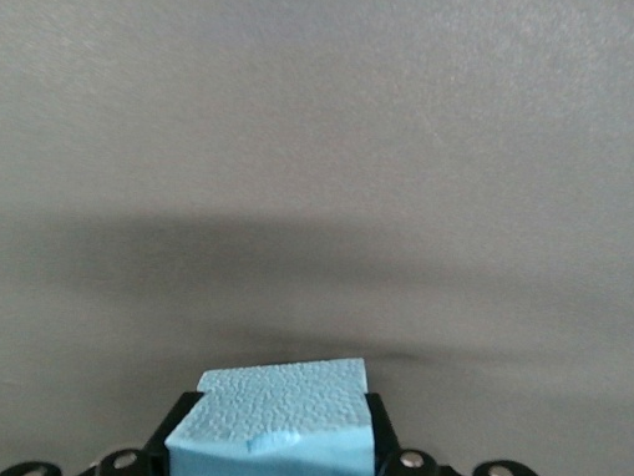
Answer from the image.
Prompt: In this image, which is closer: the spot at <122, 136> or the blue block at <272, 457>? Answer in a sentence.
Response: The spot at <122, 136> and the blue block at <272, 457> differ in depth, and the closer of them is the blue block at <272, 457>.

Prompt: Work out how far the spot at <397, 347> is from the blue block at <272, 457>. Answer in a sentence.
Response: Measured in 3D, the distance from the spot at <397, 347> to the blue block at <272, 457> is 91 mm.

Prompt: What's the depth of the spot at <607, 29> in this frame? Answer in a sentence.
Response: Relative to the camera, the spot at <607, 29> sits at a depth of 170 mm.

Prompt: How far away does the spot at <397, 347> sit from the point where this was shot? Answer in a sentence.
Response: The spot at <397, 347> is at a depth of 195 mm.

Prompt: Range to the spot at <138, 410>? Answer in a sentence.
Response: Relative to the camera, the spot at <138, 410> sits at a depth of 208 mm.

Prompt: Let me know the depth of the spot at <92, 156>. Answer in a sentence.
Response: The distance between the camera and the spot at <92, 156> comes out to 191 mm.

